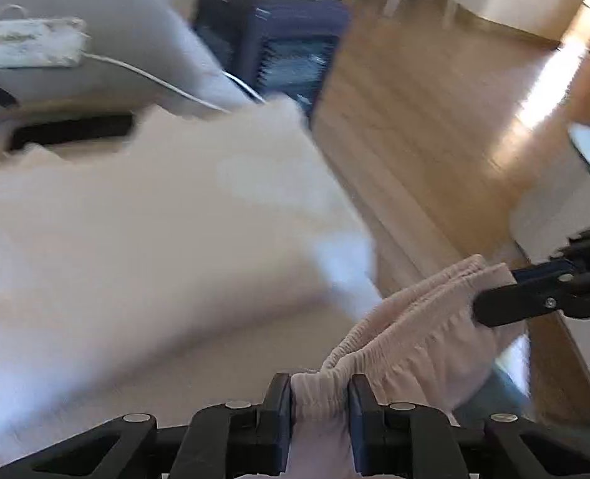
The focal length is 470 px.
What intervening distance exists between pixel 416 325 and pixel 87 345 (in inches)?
7.82

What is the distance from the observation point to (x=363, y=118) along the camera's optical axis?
1.448m

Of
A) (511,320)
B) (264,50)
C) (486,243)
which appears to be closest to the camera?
(511,320)

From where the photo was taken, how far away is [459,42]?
7.760 feet

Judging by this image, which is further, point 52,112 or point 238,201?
point 52,112

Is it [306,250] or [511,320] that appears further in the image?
[306,250]

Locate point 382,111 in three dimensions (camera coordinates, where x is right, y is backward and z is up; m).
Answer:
(0.288, -1.518, 0.433)

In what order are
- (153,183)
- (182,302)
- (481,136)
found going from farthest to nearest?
(481,136)
(153,183)
(182,302)

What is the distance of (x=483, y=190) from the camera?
1.385m

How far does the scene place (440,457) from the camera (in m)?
0.075

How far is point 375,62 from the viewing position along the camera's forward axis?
5.915 feet

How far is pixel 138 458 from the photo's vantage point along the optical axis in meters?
0.077

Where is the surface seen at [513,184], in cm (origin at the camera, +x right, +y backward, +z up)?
(74.3, -148.2, 19.9)

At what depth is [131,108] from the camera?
49.1 cm

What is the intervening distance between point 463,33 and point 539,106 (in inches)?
28.62

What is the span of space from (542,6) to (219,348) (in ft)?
12.237

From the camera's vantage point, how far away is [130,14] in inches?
20.66

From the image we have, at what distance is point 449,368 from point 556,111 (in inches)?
98.83

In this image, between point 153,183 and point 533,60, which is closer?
point 153,183

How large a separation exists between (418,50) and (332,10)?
1.368 m

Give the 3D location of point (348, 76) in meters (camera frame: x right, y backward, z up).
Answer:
(0.188, -1.637, 0.597)

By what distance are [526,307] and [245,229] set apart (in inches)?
8.15

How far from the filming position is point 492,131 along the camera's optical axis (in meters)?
1.703
